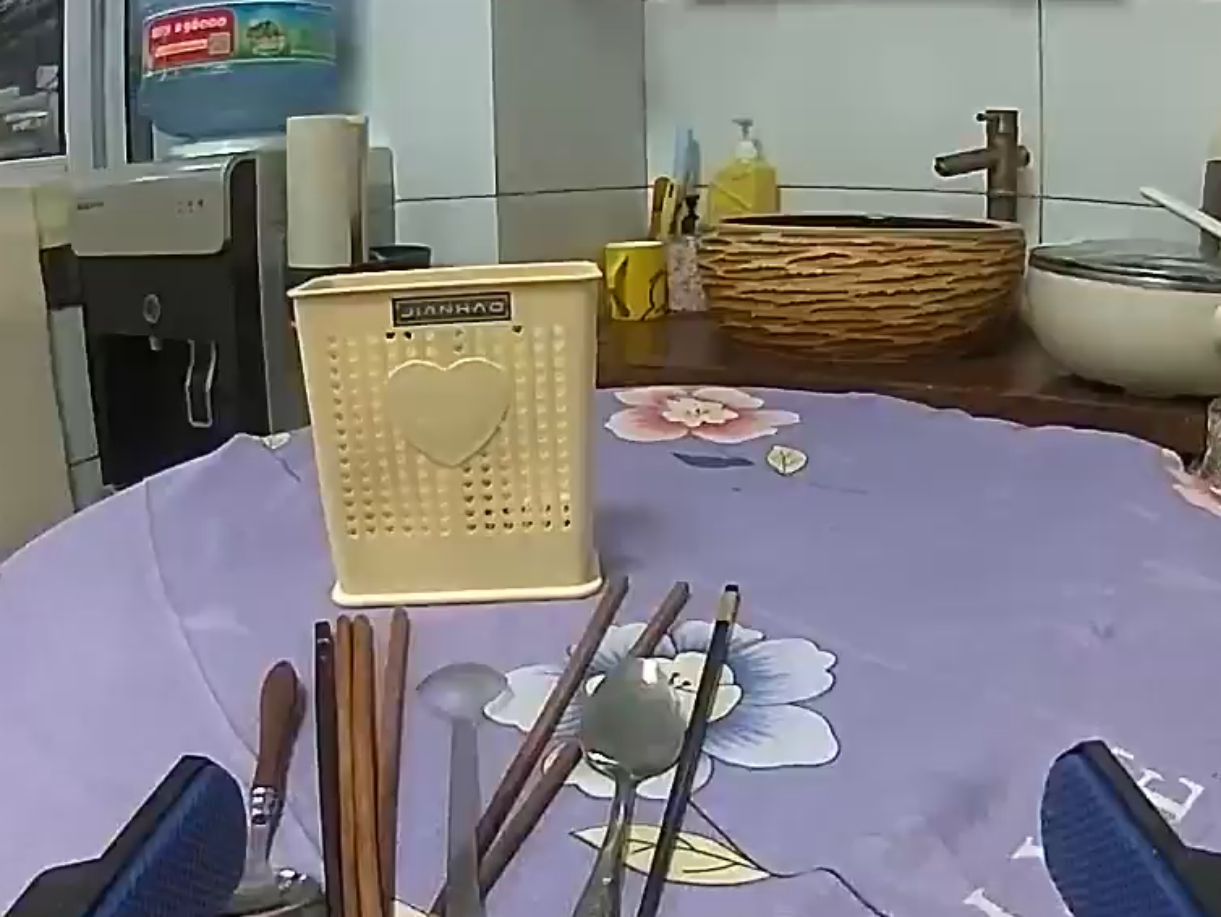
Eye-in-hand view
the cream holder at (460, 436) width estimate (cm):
13
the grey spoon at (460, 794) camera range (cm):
32
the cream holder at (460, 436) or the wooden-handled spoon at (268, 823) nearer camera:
wooden-handled spoon
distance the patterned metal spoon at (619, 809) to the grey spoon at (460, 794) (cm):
6
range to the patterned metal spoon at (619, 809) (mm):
312
